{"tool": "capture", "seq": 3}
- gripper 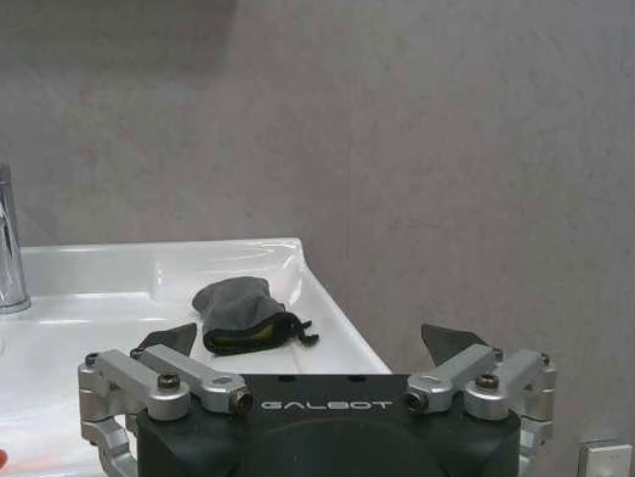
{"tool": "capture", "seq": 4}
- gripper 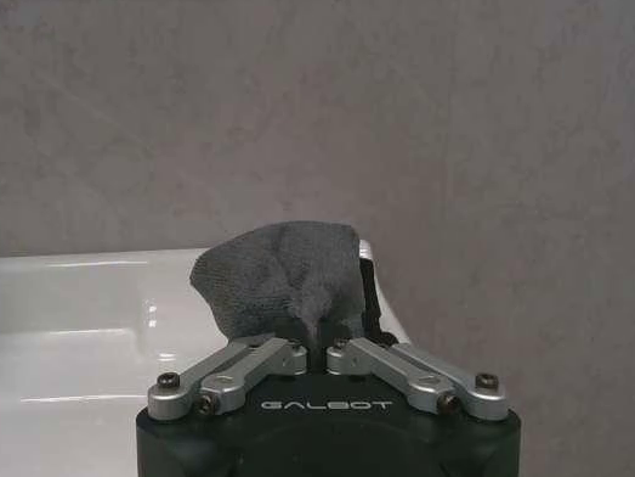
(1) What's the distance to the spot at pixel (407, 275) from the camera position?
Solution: ~50.9 cm
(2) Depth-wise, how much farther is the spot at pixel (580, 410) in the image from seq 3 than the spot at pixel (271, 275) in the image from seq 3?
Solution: ~23.5 cm
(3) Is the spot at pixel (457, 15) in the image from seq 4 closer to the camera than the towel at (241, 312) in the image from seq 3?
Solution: Yes
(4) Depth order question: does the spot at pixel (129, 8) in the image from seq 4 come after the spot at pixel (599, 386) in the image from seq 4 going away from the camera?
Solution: No
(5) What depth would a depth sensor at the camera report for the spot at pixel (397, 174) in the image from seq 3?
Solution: ~76.6 cm
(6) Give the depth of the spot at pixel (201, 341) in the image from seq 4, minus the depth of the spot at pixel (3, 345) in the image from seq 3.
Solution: -14.4 cm
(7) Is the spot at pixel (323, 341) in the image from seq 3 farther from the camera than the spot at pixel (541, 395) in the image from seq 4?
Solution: No
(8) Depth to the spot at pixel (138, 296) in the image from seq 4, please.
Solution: ~43.4 cm
